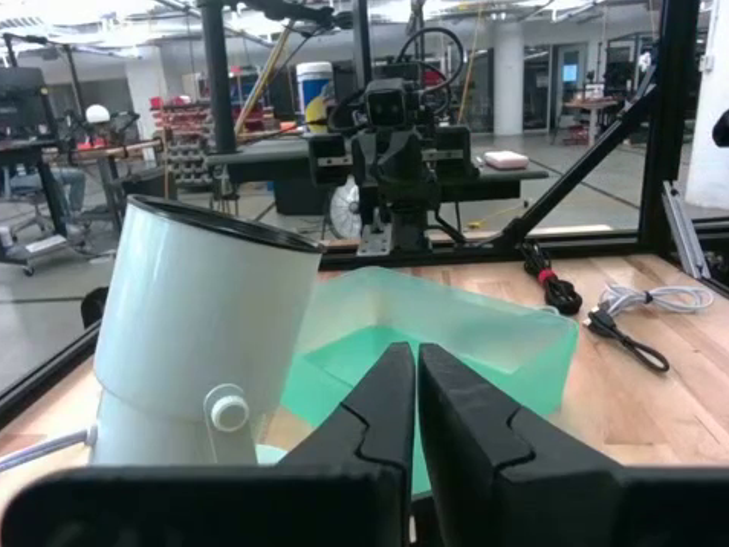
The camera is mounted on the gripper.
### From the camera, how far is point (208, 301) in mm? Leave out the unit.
231

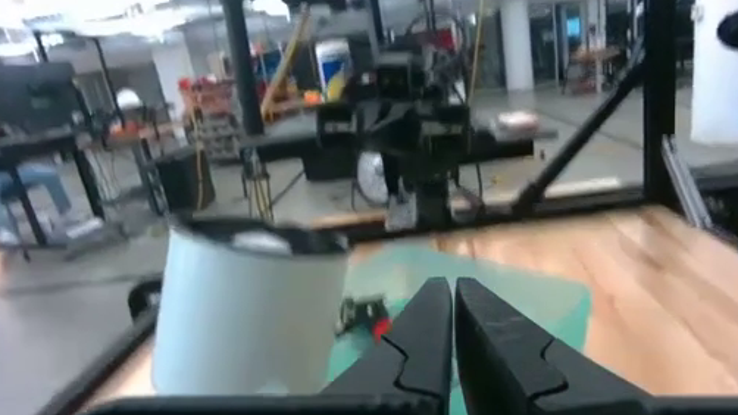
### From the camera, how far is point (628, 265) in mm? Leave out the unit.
560

